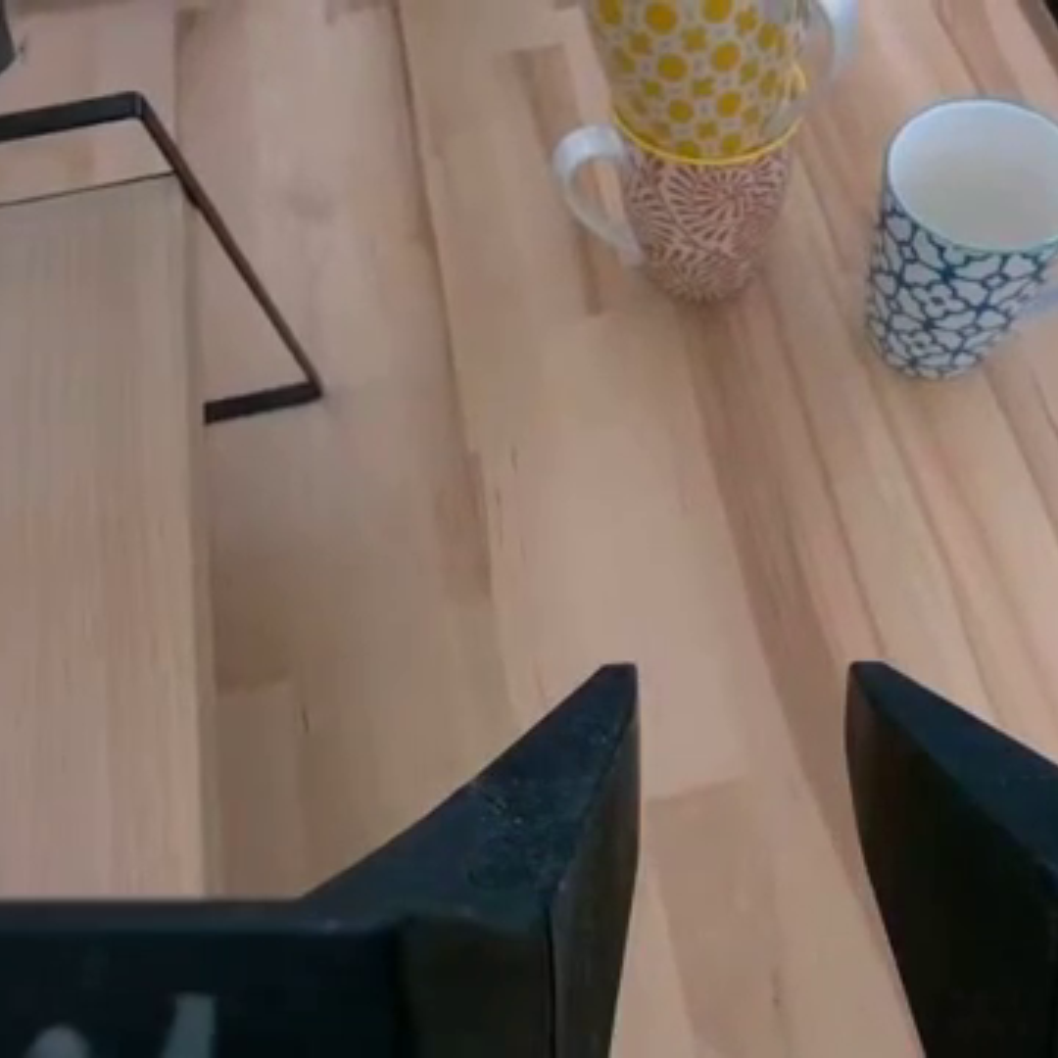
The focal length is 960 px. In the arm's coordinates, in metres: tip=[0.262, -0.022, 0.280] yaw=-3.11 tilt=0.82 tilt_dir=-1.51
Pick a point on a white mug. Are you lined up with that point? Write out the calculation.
White mug: at (985, 195)
Spot straight below the gripper: (711, 925)
Gap right in the image ≈ 0.121 m
Gap up in the image ≈ 0.284 m
Image right, in the arm's axes = (cos(yaw), sin(yaw)) = (cos(-3.11), sin(-3.11)) = (-1.000, -0.032)
Image up, in the arm's axes = (-sin(yaw), cos(yaw)) = (0.032, -1.000)
Move = gap right * image right + gap up * image up = 0.121 * (-1.000, -0.032) + 0.284 * (0.032, -1.000) = (-0.112, -0.288) m
Target = tip + move = (0.262, -0.022) + (-0.112, -0.288) = (0.150, -0.310) m
Length of the move = sqrt((-0.112)^2 + (-0.288)^2) = 0.309 m
Lined up (within 0.02 m)? 0.309 >= 0.02, so no
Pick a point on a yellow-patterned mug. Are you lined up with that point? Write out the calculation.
Yellow-patterned mug: at (700, 57)
Spot straight below the gripper: (711, 925)
Gap right in the image ≈ -0.002 m
Gap up in the image ≈ 0.285 m
Image right, in the arm's axes = (cos(yaw), sin(yaw)) = (cos(-3.11), sin(-3.11)) = (-1.000, -0.032)
Image up, in the arm's axes = (-sin(yaw), cos(yaw)) = (0.032, -1.000)
Move = gap right * image right + gap up * image up = -0.002 * (-1.000, -0.032) + 0.285 * (0.032, -1.000) = (0.011, -0.285) m
Target = tip + move = (0.262, -0.022) + (0.011, -0.285) = (0.273, -0.307) m
Length of the move = sqrt(0.011^2 + (-0.285)^2) = 0.285 m
Lined up (within 0.02 m)? 0.285 >= 0.02, so no
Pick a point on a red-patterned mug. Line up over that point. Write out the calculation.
Red-patterned mug: at (692, 230)
Spot straight below the gripper: (711, 925)
Gap right in the image ≈ -0.006 m
Gap up in the image ≈ 0.289 m
Image right, in the arm's axes = (cos(yaw), sin(yaw)) = (cos(-3.11), sin(-3.11)) = (-1.000, -0.032)
Image up, in the arm's axes = (-sin(yaw), cos(yaw)) = (0.032, -1.000)
Move = gap right * image right + gap up * image up = -0.006 * (-1.000, -0.032) + 0.289 * (0.032, -1.000) = (0.015, -0.289) m
Target = tip + move = (0.262, -0.022) + (0.015, -0.289) = (0.277, -0.311) m
Length of the move = sqrt(0.015^2 + (-0.289)^2) = 0.289 m
Lined up before moving (within 0.02 m)? 0.289 >= 0.02, so no
